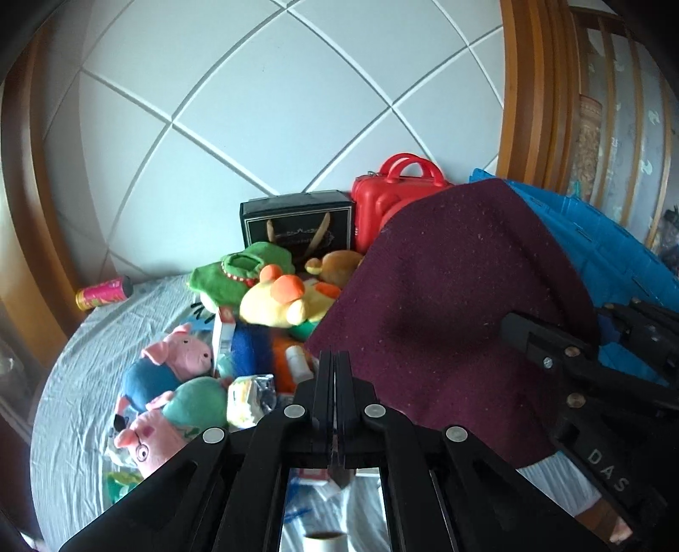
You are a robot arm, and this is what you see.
- How much more distant than the spot at pixel <542, 269> is the spot at pixel <222, 353>?
A) 10 cm
B) 16 cm
C) 26 cm
- C
- Need the camera-distance difference: the spot at pixel <110, 305> minus the spot at pixel <159, 409>.
A) 29 cm
B) 15 cm
C) 7 cm
D) 4 cm
- A
- whats closer to the camera the spot at pixel <187, 121> or the spot at pixel <513, 147>
A) the spot at pixel <513, 147>
B) the spot at pixel <187, 121>
- B
- Guess how far the spot at pixel <156, 412> is from the lens.
A) 25 cm
B) 42 cm
- A
